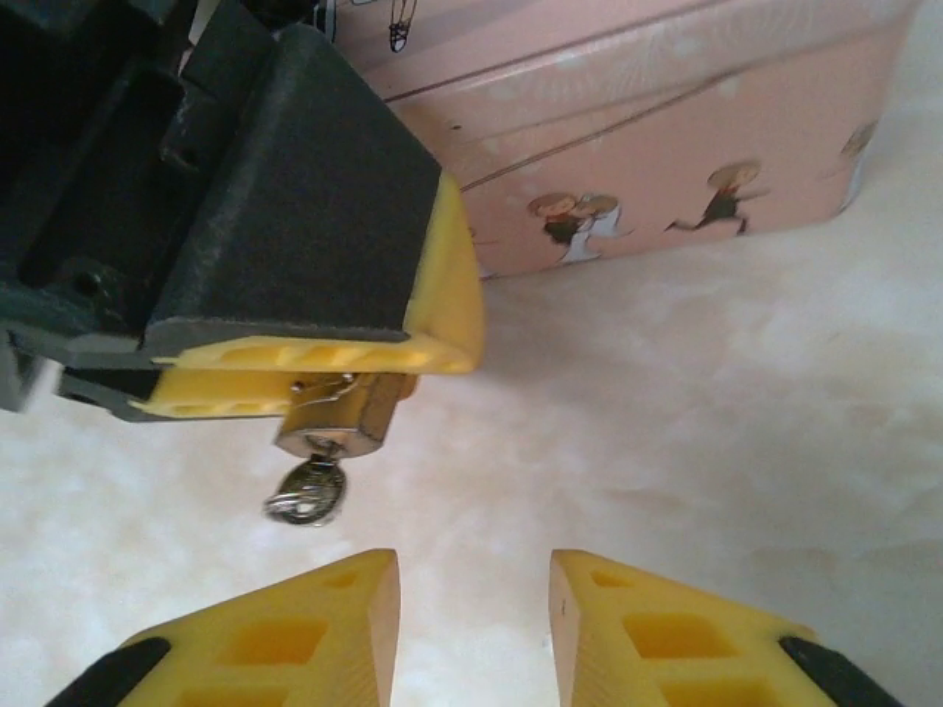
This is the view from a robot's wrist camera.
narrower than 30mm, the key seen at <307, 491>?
Yes
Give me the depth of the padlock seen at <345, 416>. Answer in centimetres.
~11.7cm
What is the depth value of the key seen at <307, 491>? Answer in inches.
~4.6in
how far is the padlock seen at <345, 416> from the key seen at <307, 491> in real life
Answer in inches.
~0.7in
